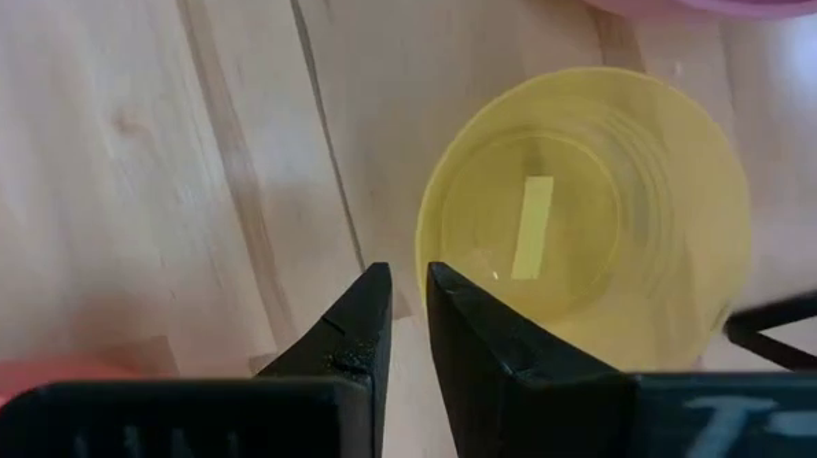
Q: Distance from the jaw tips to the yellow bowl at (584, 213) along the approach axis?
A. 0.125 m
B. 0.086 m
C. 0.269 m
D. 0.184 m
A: B
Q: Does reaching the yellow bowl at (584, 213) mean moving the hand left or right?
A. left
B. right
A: B
